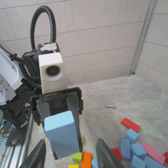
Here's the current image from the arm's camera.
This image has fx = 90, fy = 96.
Operator: How far is the small metal screw located at x=111, y=106 from where the fingertips are? Use inches. Reply in plain English.
Robot: The separation between the fingertips and the small metal screw located at x=111, y=106 measures 16.9 inches.
